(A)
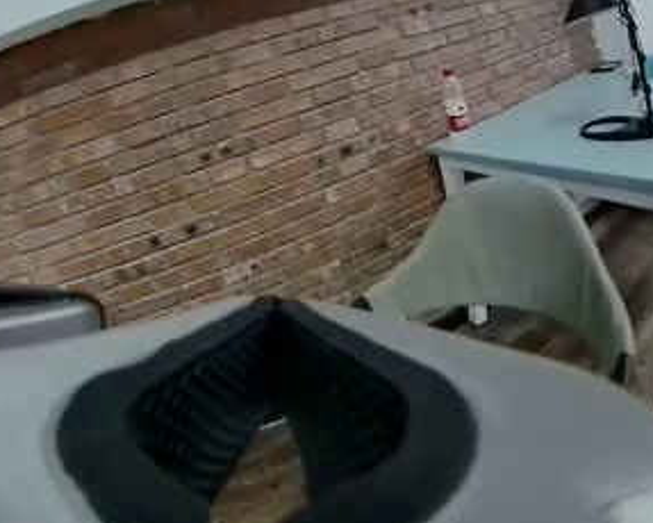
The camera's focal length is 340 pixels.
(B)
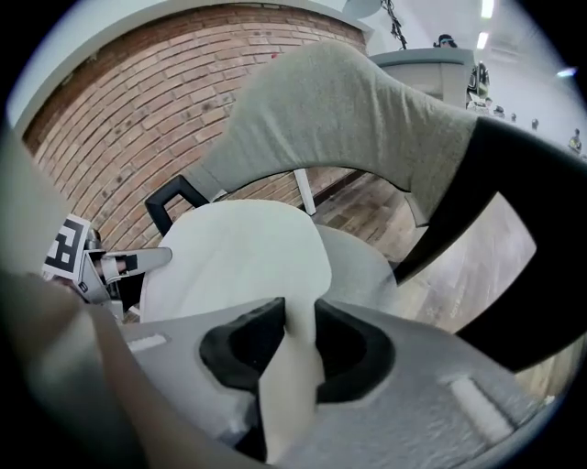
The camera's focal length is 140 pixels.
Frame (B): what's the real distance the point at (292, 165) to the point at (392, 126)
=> 227 millimeters
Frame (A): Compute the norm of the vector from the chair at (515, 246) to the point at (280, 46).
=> Roughly 760 millimeters.
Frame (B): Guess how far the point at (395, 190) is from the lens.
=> Estimated at 961 millimeters.
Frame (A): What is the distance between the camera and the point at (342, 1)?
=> About 813 millimeters.
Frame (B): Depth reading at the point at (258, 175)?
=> The point at (258, 175) sits about 341 millimeters away.
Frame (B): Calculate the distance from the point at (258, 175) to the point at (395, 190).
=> Somewhere around 1114 millimeters.
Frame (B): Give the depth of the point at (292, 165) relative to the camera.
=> About 313 millimeters from the camera.
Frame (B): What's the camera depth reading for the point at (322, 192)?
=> 1052 millimeters.
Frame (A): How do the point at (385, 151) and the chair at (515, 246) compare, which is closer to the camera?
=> Pretty sure it's the chair at (515, 246).
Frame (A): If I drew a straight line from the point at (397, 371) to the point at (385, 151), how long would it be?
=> That's roughly 1042 millimeters.
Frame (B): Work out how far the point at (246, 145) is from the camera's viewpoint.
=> Around 294 millimeters.
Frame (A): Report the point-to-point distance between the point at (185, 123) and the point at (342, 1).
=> About 598 millimeters apart.
